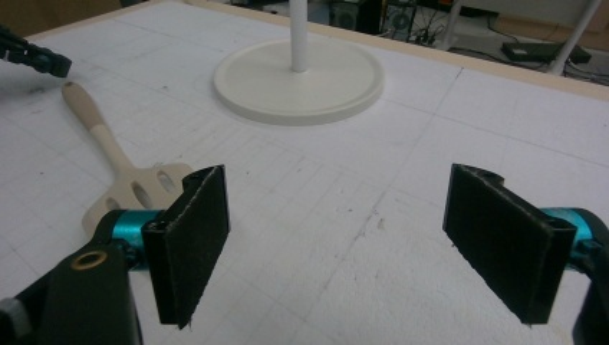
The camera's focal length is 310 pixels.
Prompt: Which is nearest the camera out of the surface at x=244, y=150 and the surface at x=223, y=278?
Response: the surface at x=223, y=278

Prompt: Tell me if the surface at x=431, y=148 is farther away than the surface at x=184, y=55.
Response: no

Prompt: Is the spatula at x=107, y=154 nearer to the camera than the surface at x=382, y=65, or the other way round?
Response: the spatula at x=107, y=154

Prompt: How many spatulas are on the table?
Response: There is one spatula.

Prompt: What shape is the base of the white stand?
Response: Round, like a disc

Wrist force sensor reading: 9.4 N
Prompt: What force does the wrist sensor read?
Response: 9.4 N

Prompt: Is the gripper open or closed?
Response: The gripper is open.

